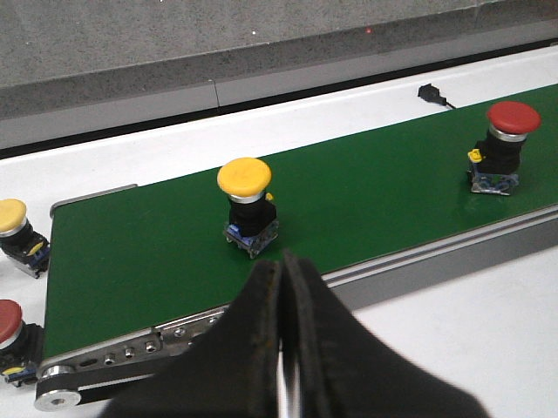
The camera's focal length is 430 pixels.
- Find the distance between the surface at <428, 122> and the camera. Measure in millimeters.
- approximately 448 mm
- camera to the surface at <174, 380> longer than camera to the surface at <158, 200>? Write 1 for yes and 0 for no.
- 0
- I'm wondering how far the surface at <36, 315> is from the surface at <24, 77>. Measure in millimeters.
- approximately 286 mm
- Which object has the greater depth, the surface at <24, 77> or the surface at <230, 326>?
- the surface at <24, 77>
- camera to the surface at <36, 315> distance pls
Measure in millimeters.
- approximately 390 mm
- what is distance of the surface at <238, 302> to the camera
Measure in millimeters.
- approximately 91 mm
